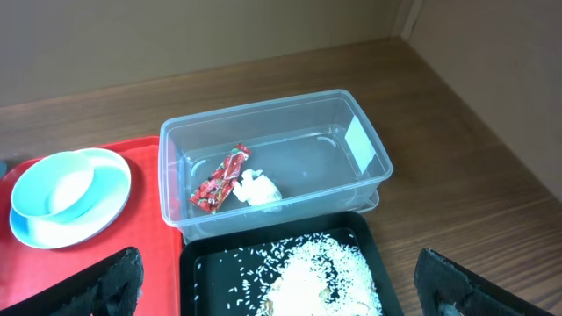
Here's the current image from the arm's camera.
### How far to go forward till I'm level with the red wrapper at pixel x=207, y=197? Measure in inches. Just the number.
12.4

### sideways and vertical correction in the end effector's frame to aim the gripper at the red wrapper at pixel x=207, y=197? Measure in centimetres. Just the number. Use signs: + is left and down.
11.6, 17.8

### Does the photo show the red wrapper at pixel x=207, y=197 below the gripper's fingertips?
no

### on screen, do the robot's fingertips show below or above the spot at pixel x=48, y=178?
below

